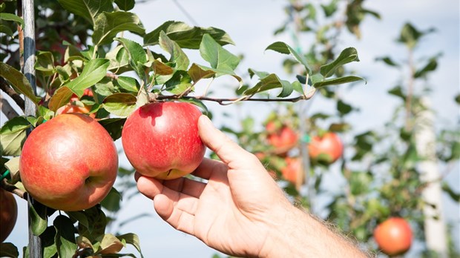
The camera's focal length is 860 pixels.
Input: From where this photo was taken, how far away is the green leaf at (186, 35)? [centimeters]
Output: It's 82.1 centimeters away.
Input: Camera distance of the point at (79, 178)? [centimeters]
Output: Somewhere near 73.2 centimeters.
Input: Camera-to-point at (70, 124) range? [centimeters]
Output: Looks like 74.8 centimeters.
